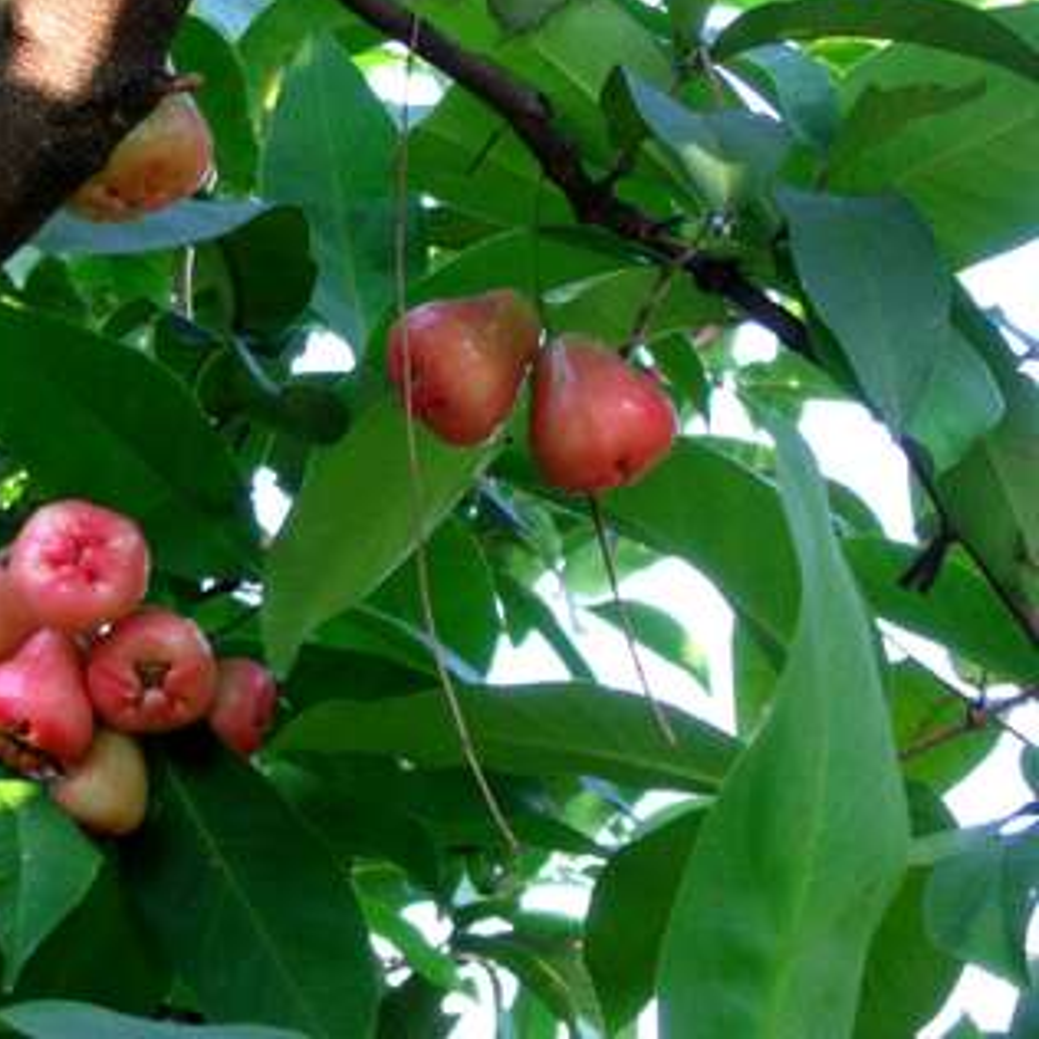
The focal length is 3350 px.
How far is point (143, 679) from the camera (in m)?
1.138
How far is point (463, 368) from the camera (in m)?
1.065
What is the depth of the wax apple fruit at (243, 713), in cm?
116.9
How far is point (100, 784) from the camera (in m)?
1.139
